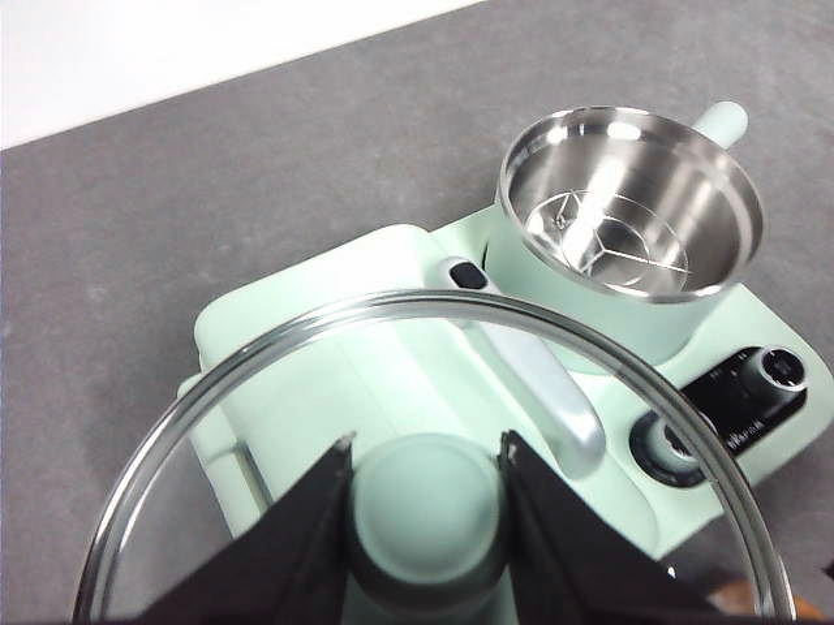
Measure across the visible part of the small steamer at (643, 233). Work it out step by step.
Physical size ≈ 16.1 cm
Edges: (490, 239), (763, 230)
Apparent size = √((763 − 490)² + (239 − 230)²) = 273 px
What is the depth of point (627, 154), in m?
0.40
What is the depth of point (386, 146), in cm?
56.4
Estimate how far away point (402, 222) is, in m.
0.51
